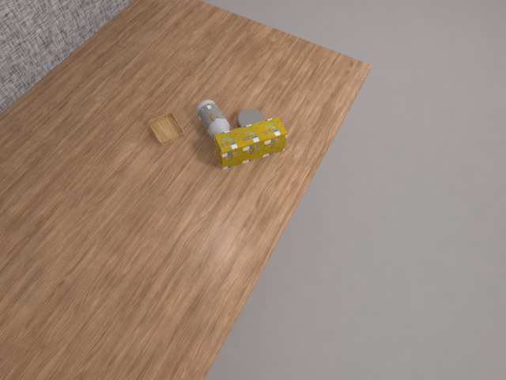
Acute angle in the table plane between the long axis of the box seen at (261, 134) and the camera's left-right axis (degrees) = 22 deg
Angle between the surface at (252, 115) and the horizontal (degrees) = 0 deg
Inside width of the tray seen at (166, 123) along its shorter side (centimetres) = 7.5 centimeters
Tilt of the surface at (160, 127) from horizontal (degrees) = 0 deg
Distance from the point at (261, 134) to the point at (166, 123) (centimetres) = 31.8 centimeters
